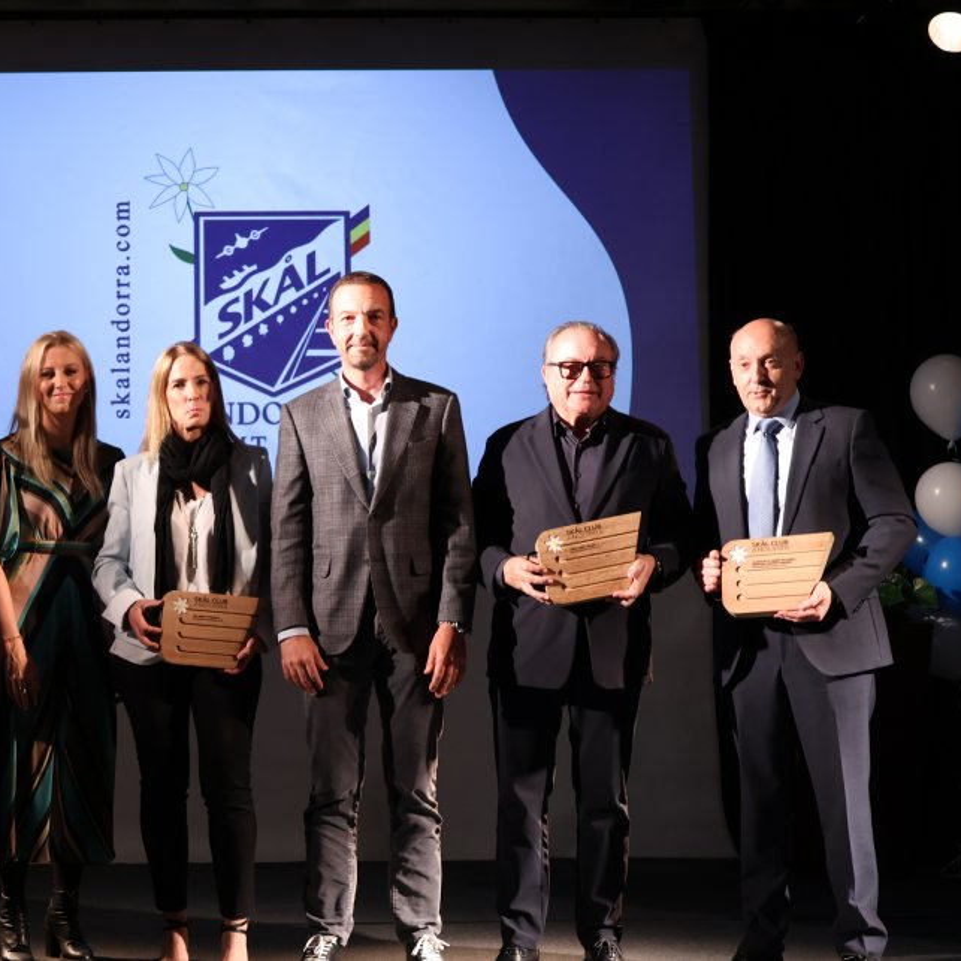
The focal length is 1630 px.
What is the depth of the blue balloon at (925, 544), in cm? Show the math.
Edges: (931, 528), (905, 571)
True size ≈ 18.2 cm
Size in the image = √((931 - 905)² + (571 - 528)²) = 50 px
Depth = focal length · true size / size in the image = 1630 · 18.2 / 50 = 593.3 cm
